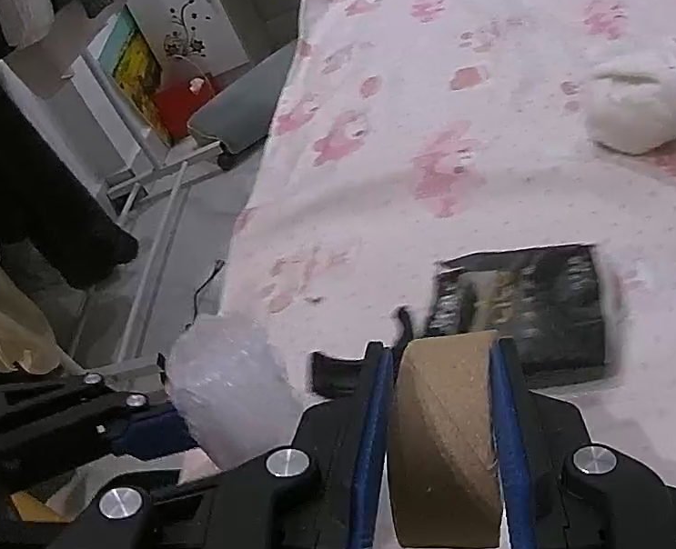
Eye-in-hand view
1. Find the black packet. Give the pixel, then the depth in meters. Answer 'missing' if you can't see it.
524,306, 0.198 m
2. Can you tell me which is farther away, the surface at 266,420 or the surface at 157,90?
For the surface at 266,420 versus the surface at 157,90, the deeper object is the surface at 157,90.
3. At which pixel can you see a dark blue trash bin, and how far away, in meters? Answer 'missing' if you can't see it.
missing
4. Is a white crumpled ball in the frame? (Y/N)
Y
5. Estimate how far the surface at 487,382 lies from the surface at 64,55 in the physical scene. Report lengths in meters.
The distance separating the surface at 64,55 and the surface at 487,382 is roughly 1.249 m.
